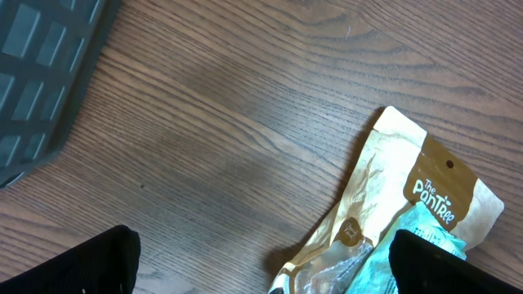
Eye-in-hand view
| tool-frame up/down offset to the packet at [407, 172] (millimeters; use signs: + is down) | 45 |
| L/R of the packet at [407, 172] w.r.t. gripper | right |
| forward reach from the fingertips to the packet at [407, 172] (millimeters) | 120 |
